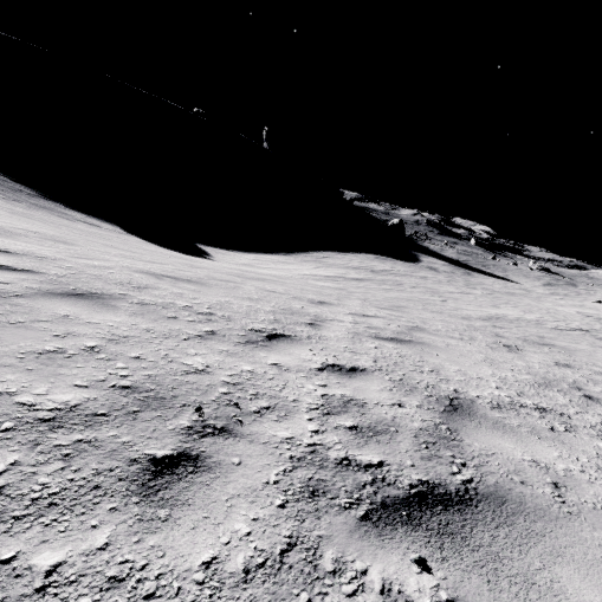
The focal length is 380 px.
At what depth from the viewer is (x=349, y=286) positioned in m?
18.5

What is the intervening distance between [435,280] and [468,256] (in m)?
45.9

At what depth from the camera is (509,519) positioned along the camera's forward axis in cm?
207

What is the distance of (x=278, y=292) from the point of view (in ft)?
27.5

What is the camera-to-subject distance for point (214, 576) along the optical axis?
4.53 ft

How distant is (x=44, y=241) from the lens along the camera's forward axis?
8291 millimetres

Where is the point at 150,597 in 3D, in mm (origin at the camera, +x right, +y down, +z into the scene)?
(-480, 957, 1262)

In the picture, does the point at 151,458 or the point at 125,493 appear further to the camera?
the point at 151,458

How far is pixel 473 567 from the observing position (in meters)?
1.68

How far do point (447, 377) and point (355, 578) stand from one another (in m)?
3.45

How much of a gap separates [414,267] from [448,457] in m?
43.9

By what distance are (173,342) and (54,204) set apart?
27461 mm

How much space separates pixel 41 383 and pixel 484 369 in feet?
17.2

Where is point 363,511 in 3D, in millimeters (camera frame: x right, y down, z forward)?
(310, 1026, 1847)

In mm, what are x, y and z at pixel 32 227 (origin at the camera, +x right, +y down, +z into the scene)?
(-7245, -1988, 10618)

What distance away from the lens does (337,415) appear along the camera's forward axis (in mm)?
2860

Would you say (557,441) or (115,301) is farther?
(115,301)

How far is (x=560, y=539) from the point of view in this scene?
6.54ft

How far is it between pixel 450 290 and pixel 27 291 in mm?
25661

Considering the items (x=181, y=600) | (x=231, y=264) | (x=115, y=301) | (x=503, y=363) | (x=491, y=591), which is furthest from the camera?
(x=231, y=264)

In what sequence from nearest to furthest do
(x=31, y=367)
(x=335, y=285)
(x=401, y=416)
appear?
(x=31, y=367), (x=401, y=416), (x=335, y=285)

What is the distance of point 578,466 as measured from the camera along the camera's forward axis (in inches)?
116

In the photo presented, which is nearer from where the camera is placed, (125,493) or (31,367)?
(125,493)
